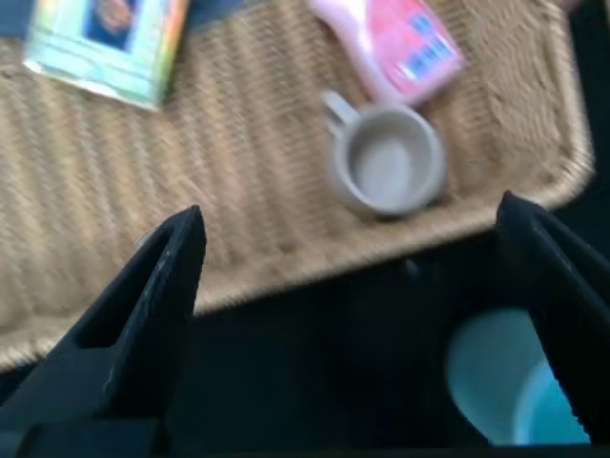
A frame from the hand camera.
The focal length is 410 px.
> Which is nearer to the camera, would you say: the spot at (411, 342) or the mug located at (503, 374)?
The mug located at (503, 374).
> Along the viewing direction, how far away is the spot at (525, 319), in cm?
21.5 cm.
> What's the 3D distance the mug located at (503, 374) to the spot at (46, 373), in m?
0.181 m.
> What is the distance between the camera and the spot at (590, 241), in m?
0.269 m.
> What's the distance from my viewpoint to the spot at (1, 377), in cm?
23.7 cm.
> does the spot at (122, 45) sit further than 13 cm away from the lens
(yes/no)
Yes.
